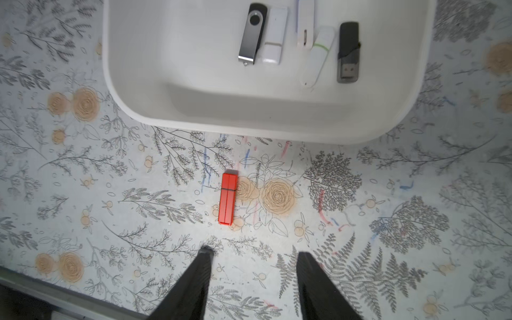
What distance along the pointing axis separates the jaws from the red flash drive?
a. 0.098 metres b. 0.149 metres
a.
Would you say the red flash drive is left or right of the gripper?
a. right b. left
b.
